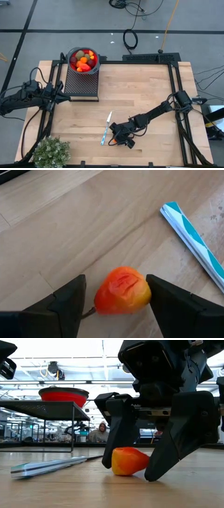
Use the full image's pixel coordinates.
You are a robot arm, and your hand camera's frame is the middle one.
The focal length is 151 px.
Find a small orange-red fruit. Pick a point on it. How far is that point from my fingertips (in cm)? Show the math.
Where the fingertips would meet: at (114, 280), depth: about 10.9 cm
Small orange-red fruit: at (122, 290), depth: about 8.4 cm
Forward = object depth - fingertip depth = 8.4 - 10.9 = -2.5 cm
Right of the fingertips: about 0.2 cm
Down from the fingertips: about 0.1 cm
Distance = sqrt(forward^2 + right^2 + down^2) = sqrt((-2.5)^2 + 0.2^2 + 0.1^2) = 2.5 cm
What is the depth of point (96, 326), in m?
0.100
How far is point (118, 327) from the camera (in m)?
0.101
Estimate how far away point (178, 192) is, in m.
0.153
